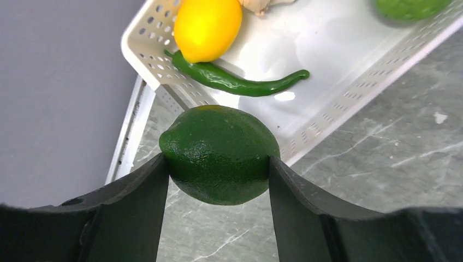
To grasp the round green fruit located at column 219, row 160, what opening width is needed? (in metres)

0.067 m, roughly.

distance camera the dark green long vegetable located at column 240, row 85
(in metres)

Its depth is about 0.276 m.

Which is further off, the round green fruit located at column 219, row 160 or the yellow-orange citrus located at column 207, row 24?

the yellow-orange citrus

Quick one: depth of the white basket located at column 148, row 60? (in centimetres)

Close to 25.3 cm.

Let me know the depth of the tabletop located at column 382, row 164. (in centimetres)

Roughly 27.0 cm from the viewpoint.

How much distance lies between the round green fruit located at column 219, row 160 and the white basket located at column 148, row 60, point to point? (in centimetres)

17.7 cm

